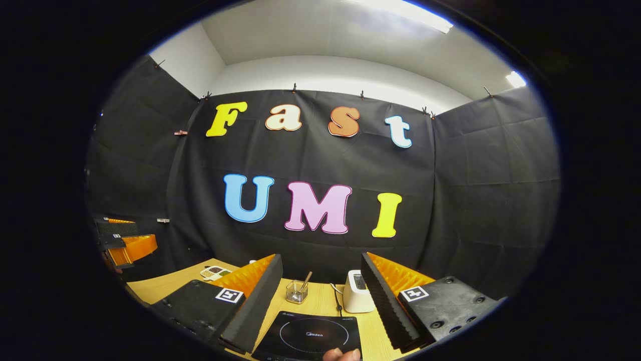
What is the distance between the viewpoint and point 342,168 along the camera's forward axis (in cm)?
98.7

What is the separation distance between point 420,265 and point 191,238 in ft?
5.23

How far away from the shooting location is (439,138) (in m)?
1.01

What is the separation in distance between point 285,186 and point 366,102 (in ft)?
3.26

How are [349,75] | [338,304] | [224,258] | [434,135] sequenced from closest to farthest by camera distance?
1. [338,304]
2. [224,258]
3. [434,135]
4. [349,75]

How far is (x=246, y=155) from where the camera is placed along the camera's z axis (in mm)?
948

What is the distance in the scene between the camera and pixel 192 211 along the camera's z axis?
81.3cm

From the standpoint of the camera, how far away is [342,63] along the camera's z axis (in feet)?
4.28

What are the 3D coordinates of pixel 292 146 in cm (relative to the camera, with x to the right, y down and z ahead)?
(-19.0, -27.3, 100.4)

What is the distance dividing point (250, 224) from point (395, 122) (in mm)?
1328

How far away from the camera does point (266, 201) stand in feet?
3.04

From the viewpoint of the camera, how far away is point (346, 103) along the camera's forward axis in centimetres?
111.8

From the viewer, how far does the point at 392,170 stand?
99.2 cm

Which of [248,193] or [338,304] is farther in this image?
[248,193]

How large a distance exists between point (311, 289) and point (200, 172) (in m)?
1.07

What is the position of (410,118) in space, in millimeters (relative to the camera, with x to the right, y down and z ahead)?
(745, -622, 1101)

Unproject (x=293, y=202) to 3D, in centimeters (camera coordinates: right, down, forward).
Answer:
(-16.9, 12.7, 93.9)

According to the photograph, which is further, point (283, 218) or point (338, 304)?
point (283, 218)

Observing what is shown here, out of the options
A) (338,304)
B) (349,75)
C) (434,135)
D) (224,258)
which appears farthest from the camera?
(349,75)

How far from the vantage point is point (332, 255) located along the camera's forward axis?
899 millimetres

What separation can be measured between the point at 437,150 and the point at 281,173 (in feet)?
3.93

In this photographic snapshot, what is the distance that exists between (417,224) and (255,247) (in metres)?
1.09

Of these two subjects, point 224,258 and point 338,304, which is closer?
point 338,304
